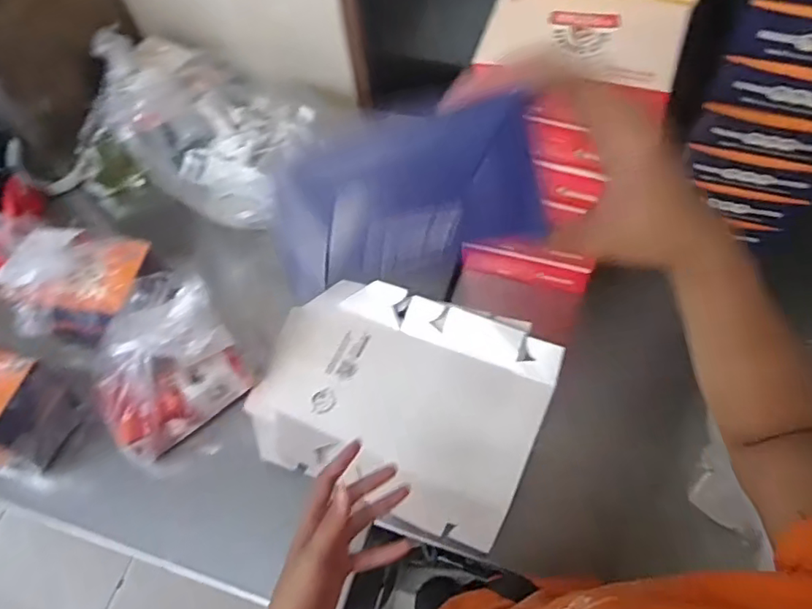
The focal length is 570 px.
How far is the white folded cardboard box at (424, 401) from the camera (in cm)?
75.8
